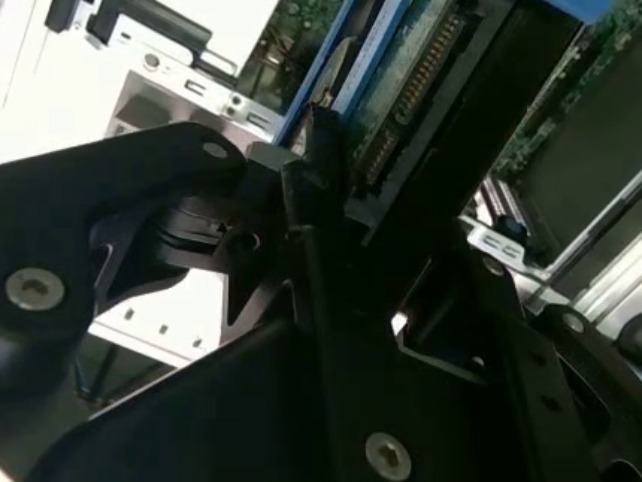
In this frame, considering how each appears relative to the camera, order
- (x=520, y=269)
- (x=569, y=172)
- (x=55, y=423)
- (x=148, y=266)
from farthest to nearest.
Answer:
(x=569, y=172) → (x=520, y=269) → (x=148, y=266) → (x=55, y=423)

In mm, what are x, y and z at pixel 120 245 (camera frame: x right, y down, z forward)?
(-32, 1, 97)

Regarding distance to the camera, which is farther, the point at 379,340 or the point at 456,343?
the point at 456,343

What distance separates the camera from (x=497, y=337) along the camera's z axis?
95mm

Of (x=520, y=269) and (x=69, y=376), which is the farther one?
(x=520, y=269)

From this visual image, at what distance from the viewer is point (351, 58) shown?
0.170m

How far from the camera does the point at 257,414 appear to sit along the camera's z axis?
0.072 metres

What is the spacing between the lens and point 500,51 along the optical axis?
10.1 cm

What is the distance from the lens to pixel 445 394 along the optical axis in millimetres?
88

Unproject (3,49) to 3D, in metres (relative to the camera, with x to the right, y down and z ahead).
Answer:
(-0.266, -0.160, 0.488)

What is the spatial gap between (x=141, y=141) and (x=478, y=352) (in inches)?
2.69

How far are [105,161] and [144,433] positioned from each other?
47mm

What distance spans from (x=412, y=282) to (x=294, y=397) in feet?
0.181

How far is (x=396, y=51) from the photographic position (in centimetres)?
13.4

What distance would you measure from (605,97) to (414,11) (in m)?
0.367

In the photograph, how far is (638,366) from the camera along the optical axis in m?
0.646

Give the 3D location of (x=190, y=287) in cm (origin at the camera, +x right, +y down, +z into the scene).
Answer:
(-13.6, 4.8, 62.8)

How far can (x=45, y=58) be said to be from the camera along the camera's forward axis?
19.37 inches

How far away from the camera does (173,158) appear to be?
102 mm

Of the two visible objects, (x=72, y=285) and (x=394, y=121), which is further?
(x=394, y=121)

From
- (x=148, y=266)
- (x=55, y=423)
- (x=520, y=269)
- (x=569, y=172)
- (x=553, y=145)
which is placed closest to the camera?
(x=55, y=423)

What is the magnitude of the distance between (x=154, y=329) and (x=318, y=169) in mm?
580

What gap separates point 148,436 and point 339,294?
1.28 inches
